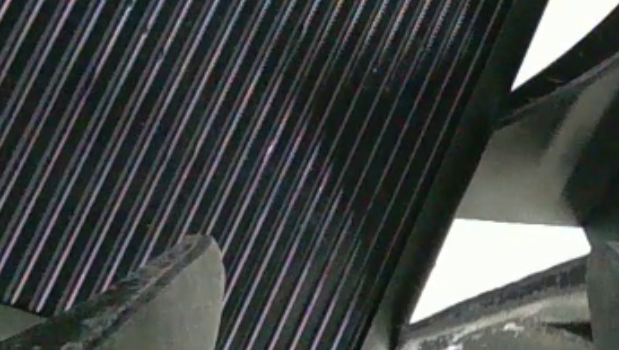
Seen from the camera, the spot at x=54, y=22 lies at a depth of 168 millimeters.
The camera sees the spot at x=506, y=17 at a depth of 204 millimeters.
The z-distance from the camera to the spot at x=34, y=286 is 173 millimeters.
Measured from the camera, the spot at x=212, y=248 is 145 millimeters away.
